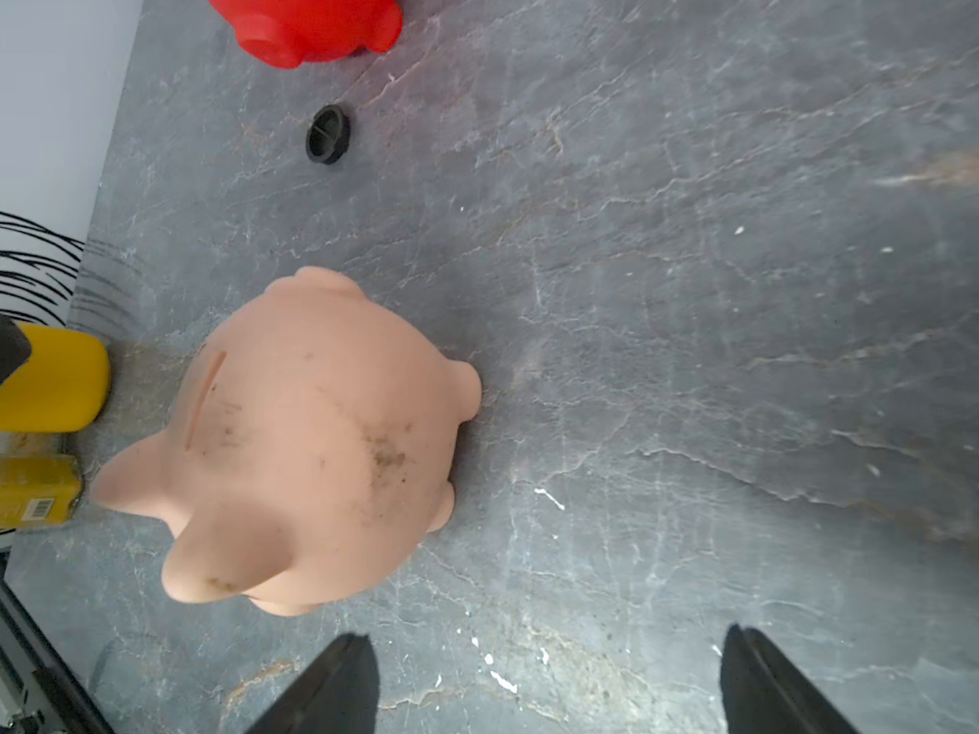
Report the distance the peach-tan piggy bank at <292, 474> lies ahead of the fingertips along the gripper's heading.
about 6.5 cm

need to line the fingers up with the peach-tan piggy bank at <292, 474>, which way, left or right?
left

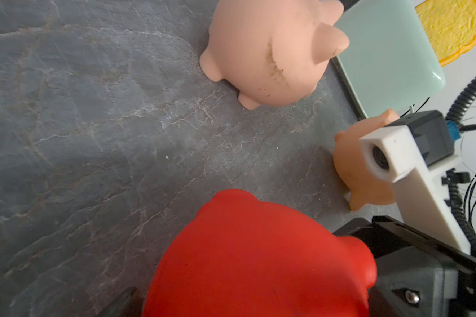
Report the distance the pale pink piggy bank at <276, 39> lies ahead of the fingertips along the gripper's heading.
about 14.0 cm

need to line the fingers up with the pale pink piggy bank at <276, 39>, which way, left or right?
right

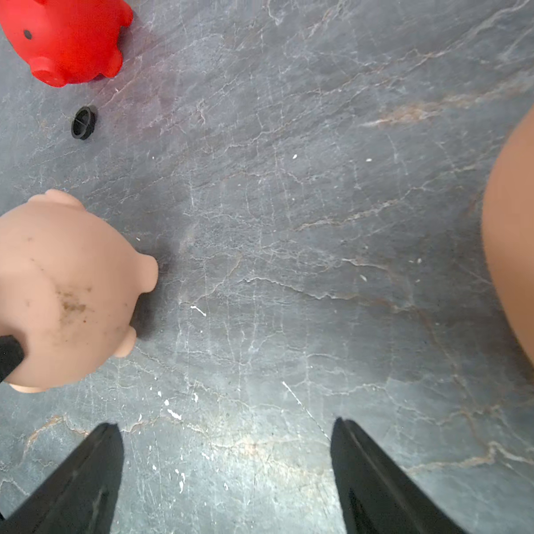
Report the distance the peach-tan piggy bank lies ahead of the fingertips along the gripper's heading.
about 8.0 cm

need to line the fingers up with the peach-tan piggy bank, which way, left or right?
left

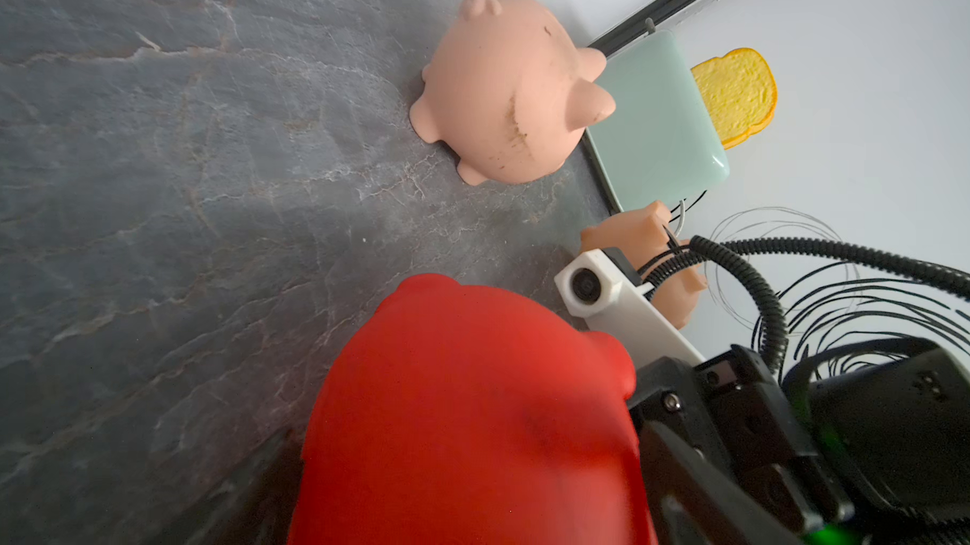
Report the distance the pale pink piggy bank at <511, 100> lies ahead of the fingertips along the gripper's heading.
about 15.3 cm

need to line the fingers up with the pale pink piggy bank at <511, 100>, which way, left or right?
right

